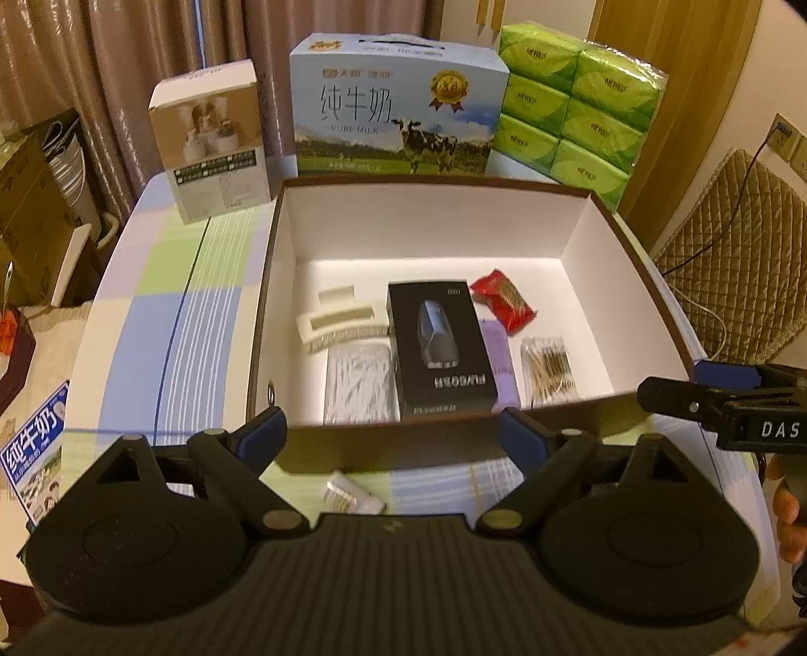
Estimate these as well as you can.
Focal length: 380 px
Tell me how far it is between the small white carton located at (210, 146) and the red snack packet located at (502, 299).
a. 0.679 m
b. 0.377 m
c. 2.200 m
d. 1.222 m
b.
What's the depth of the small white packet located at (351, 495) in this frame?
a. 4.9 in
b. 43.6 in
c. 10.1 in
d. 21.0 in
c.
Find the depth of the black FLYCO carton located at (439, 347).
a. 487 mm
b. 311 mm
b.
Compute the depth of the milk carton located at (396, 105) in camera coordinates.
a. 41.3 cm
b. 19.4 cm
a.
